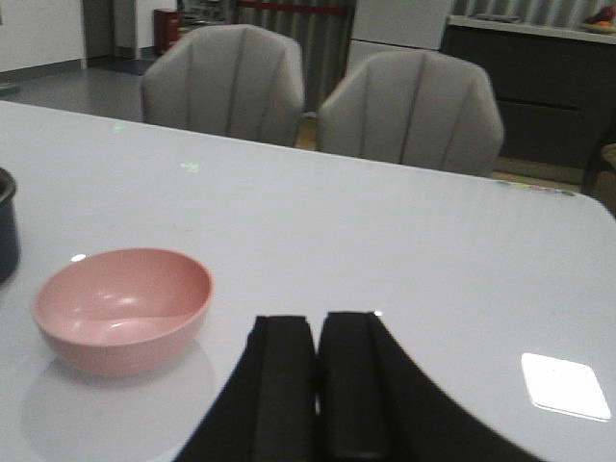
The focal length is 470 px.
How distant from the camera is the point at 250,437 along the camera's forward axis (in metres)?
0.071

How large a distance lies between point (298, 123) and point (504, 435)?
1013mm

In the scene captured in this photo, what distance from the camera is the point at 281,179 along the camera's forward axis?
78.5cm

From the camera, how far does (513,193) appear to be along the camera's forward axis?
0.824 m

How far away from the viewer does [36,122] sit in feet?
3.054

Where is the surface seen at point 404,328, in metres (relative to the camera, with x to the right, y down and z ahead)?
(0.097, 0.107, 0.464)

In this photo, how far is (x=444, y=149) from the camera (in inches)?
48.33

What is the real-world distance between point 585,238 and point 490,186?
7.65 inches

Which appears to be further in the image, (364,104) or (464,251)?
(364,104)

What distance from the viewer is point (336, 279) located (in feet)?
1.744

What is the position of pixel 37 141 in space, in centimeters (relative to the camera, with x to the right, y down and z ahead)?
(-46.7, -13.5, 83.3)

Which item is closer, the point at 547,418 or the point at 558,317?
the point at 547,418

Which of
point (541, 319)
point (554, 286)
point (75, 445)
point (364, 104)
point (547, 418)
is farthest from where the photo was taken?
point (364, 104)

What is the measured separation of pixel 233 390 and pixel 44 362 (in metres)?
0.367

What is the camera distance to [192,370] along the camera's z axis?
388 mm

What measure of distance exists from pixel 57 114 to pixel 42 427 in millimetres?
830

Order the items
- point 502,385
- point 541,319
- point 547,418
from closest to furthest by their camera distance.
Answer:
point 547,418, point 502,385, point 541,319

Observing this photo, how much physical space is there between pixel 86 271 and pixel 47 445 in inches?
5.59

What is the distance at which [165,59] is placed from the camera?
1319mm

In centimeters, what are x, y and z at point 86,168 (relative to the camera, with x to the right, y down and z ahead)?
(-34.3, -7.9, 74.7)

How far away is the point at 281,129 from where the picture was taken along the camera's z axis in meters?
1.284

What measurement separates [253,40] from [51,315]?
45.03 inches

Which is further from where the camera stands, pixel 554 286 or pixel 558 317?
pixel 554 286
